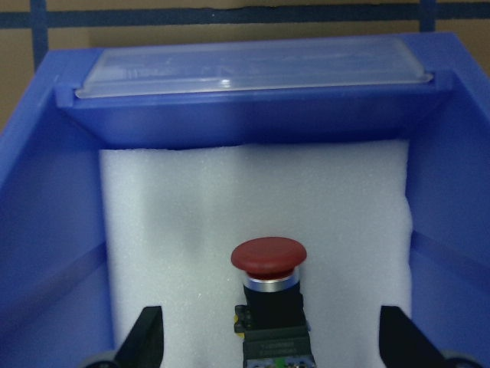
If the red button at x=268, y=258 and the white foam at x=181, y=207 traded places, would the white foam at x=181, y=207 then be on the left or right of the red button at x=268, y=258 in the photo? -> Right.
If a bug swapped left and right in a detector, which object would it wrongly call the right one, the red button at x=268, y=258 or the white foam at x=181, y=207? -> The white foam.
